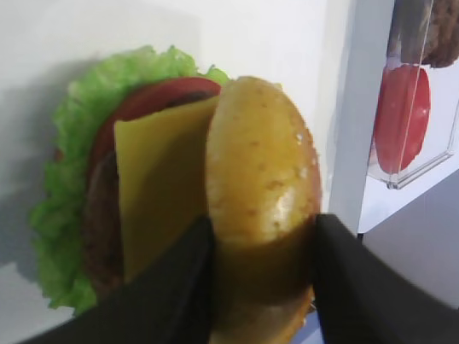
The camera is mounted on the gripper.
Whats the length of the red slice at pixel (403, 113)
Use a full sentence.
Measured along its longest side, the red slice at pixel (403, 113) is about 7.8 centimetres.
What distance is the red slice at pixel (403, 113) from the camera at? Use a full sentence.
The red slice at pixel (403, 113) is at a depth of 29.4 centimetres.
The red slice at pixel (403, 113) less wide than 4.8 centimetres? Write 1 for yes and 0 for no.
1
